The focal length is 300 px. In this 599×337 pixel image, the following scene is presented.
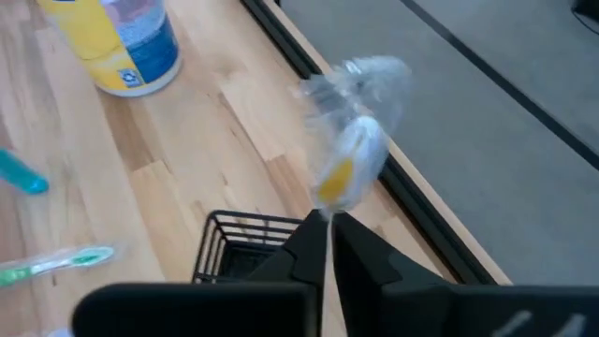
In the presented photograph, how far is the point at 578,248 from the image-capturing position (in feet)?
3.933

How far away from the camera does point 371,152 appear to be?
10.0 centimetres

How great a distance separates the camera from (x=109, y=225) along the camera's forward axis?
28.7cm

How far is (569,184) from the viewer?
133.7 cm

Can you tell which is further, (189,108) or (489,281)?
(189,108)

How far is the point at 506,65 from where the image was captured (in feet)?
5.535

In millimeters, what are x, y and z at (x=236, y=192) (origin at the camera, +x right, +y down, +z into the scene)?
(-64, 23, 309)

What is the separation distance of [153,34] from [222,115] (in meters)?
0.108

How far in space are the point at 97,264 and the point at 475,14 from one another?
2.331 metres

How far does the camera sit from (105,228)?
11.20 inches

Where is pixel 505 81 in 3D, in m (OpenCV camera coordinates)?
(1.109, -0.471, 1.626)

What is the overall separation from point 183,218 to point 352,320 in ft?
0.815

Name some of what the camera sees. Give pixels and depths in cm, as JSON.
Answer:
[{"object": "wrapped toothbrush", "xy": [348, 159], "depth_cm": 10.1}, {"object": "black caddy", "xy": [245, 245], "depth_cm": 27.1}]

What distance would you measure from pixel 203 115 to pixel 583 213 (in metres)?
1.616

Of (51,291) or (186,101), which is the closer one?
(51,291)

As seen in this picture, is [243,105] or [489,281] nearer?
[489,281]

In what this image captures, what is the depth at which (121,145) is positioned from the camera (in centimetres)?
32.9

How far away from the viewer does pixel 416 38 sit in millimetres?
1759
